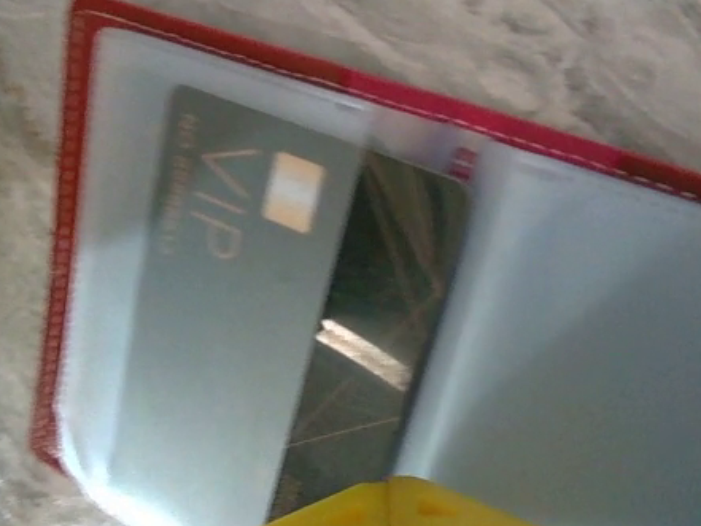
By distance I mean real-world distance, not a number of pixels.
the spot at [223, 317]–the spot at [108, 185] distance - 3cm
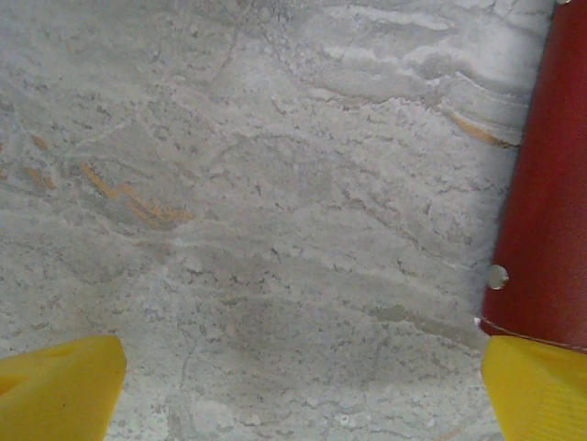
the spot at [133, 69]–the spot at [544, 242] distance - 11cm
